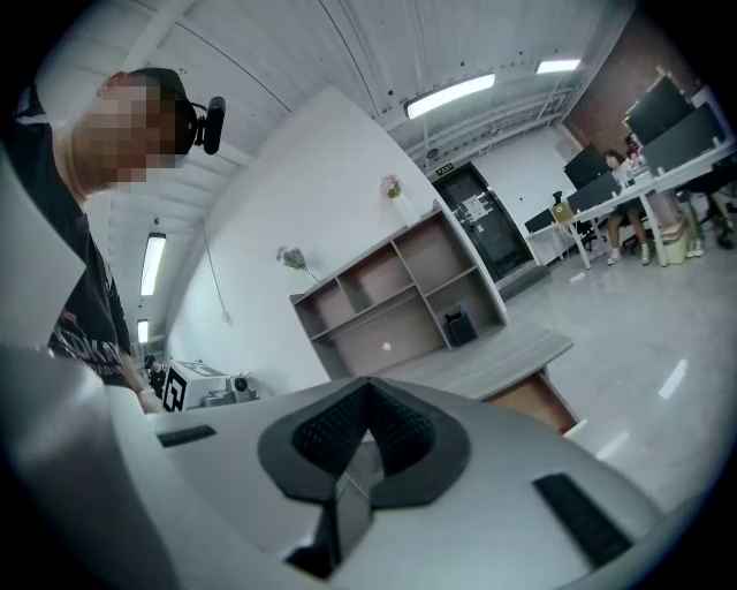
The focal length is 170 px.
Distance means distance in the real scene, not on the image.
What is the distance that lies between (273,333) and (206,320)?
104.5cm

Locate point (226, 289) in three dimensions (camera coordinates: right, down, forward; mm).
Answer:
(-1171, -23, 1217)

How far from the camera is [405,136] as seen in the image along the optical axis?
1.608 m

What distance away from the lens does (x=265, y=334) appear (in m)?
1.080

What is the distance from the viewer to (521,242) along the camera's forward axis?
2285mm

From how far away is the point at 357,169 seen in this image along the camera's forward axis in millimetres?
818

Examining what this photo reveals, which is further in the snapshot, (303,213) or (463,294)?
(303,213)

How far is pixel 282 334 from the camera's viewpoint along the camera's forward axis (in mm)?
1026

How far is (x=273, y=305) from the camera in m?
1.035

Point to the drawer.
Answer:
(540, 401)

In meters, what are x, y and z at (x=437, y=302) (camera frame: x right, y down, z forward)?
(0.298, 0.043, 0.727)

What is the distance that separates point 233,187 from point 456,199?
122.51 inches

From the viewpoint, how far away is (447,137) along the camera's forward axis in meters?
1.735

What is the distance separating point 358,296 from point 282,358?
27.61 inches

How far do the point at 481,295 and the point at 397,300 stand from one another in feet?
1.195

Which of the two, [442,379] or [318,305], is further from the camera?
[318,305]

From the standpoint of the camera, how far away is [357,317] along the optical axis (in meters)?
0.786

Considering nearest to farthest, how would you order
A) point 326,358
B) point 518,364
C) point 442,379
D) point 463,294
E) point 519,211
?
1. point 518,364
2. point 442,379
3. point 463,294
4. point 326,358
5. point 519,211
